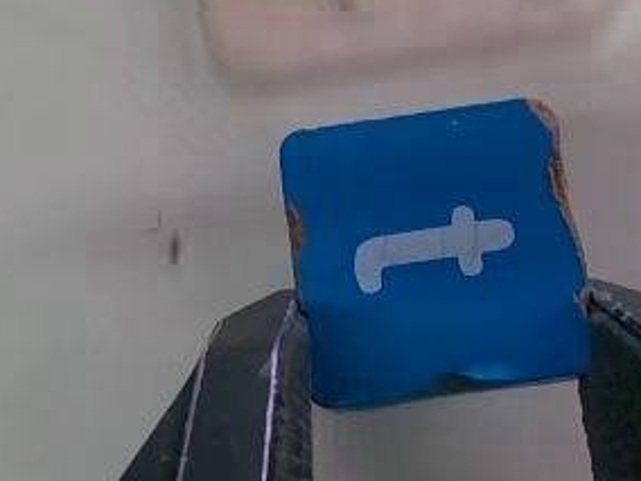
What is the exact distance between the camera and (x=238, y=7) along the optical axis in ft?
0.426

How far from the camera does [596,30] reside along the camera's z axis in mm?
134

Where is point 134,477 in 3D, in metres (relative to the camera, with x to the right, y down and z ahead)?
(-0.014, 0.018, 0.068)

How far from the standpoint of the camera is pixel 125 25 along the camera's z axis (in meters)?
0.129

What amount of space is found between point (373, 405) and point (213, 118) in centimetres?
5.0

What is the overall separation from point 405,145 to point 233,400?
42 mm

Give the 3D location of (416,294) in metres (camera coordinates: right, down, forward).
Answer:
(0.011, 0.006, 0.098)

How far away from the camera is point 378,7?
133 millimetres

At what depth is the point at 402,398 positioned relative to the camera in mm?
95

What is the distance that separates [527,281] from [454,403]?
1.9cm

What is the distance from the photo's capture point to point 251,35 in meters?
0.129

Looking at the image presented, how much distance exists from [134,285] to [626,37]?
81mm

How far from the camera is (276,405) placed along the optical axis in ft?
0.242

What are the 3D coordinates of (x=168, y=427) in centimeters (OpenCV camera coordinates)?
(-1.2, 1.5, 7.1)

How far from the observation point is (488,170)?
101 millimetres

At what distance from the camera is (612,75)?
13.1cm

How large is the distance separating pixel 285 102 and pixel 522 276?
47 mm
